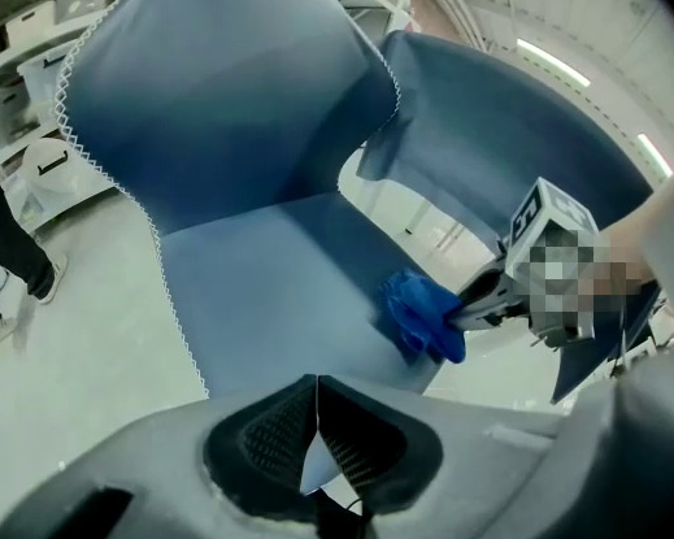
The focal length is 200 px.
distance camera the surface at <191, 261>
(Unit: meters) No need to be exact. Answer in JSON. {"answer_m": 0.23}
Measure the straight-line distance from the surface at <273, 177> to the surface at <290, 201>. (Unit: meters) No need to be exact. Answer in JSON. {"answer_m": 0.07}
The surface at <468, 157> is how far from the surface at <337, 352>, in meters? No need to be exact. Answer in JSON. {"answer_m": 0.40}
The surface at <290, 201> or the surface at <273, 177>: which one is farther away from the camera? Answer in JSON. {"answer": "surface at <290, 201>"}
Where along the depth axis is the surface at <468, 157>, counting from the camera, in meters? No need to be exact. Answer in JSON. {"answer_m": 0.31}
If I drew a straight line from the surface at <191, 261> to the surface at <313, 211>, how long would it be, in meters? No need to be exact. Answer in JSON. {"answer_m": 0.23}
whats closer to the camera the surface at <337, 352> or the surface at <313, 211>
Answer in JSON. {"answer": "surface at <337, 352>"}
Find the distance between the surface at <175, 265> and the camera. (Unit: meters) No need to be exact. Answer in JSON. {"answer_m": 0.21}
